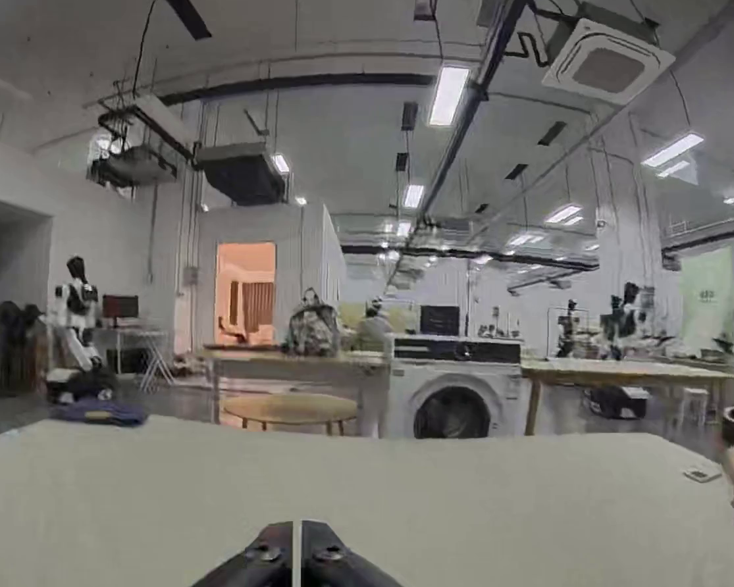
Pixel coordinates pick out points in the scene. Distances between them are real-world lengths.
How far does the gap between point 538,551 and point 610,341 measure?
5032mm

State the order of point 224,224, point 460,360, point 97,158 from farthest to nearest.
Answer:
point 224,224 > point 97,158 > point 460,360

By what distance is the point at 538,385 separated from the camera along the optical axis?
1.649m

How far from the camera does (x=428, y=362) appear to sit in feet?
5.096

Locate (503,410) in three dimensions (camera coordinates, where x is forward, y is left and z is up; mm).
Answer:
(1562, -621, -490)

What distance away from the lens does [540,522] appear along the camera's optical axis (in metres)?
0.539

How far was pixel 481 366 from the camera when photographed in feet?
5.111

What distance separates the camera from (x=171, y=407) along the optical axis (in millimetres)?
3460

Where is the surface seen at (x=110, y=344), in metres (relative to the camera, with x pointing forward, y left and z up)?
(4.551, 3.717, -0.638)

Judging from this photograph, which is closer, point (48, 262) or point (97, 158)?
point (48, 262)

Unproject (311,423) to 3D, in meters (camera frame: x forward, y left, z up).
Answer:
(1.641, 0.249, -0.598)

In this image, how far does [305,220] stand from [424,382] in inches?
216.46

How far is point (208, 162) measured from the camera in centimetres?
509.2

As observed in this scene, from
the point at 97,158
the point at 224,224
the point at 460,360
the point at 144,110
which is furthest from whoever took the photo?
the point at 224,224

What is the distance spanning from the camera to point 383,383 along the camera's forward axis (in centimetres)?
165.4

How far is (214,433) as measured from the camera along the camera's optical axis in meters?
0.924

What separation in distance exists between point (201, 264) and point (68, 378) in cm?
390.9

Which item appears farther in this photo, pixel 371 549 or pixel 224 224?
pixel 224 224

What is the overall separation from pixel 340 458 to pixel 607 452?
0.781 meters

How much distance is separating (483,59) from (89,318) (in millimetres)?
5149

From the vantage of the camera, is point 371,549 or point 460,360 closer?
point 371,549

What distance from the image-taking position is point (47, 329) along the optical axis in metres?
3.510

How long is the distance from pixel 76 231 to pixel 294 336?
4.515 m
